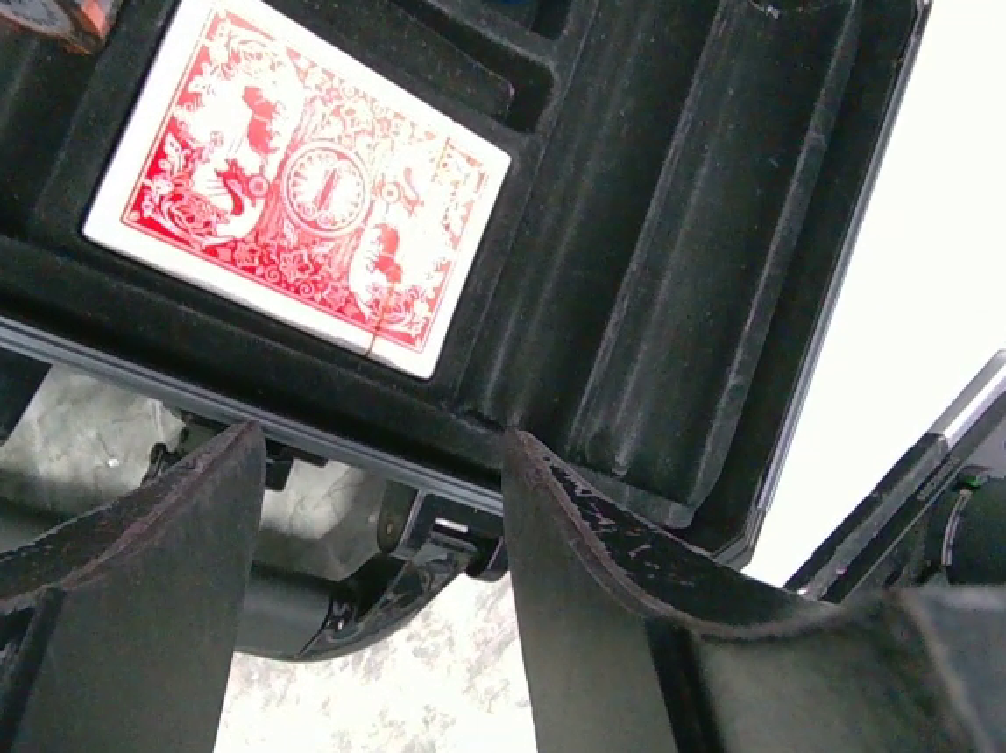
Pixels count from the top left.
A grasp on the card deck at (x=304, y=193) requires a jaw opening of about nine centimetres.
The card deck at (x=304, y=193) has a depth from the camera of eighteen centimetres.
